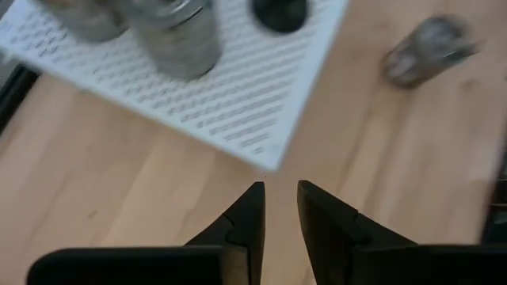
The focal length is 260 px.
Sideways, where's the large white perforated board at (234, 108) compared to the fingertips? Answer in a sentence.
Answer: The side-to-side move that centers the gripper on the large white perforated board at (234, 108) is 0.031 metres to the left.
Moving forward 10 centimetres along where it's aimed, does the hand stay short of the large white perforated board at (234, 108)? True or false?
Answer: True
